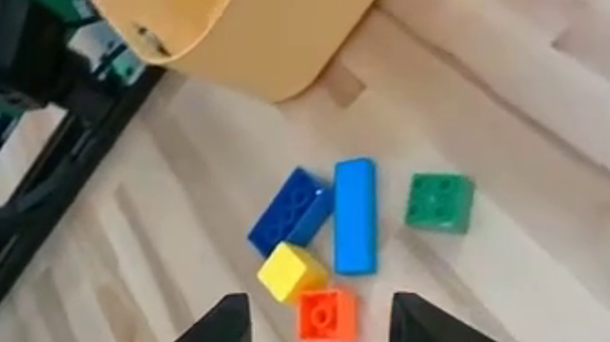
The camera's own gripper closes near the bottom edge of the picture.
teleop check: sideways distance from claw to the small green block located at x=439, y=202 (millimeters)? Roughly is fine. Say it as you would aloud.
Eighty-two millimetres to the right.

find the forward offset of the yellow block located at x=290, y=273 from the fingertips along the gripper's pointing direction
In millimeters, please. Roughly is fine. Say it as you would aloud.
Two hundred fifty-three millimetres.

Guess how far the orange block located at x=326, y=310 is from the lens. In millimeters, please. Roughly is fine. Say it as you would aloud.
Three hundred seventy-one millimetres.

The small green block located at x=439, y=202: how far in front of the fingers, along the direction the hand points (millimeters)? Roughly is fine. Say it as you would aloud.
Two hundred thirty millimetres.

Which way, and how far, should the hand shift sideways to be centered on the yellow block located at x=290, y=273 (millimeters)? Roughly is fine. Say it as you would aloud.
Three millimetres to the left.

